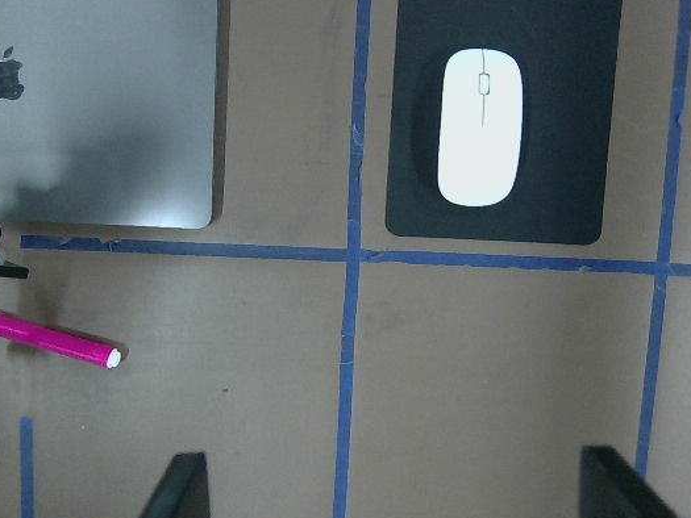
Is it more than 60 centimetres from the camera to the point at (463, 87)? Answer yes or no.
No
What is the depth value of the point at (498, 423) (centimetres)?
About 48.6 centimetres
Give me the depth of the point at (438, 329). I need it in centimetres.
About 47.5 centimetres
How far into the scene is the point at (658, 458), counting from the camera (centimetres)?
About 49.3 centimetres
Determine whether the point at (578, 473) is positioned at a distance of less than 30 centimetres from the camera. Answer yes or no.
No
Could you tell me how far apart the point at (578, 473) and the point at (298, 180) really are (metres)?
About 0.322 metres
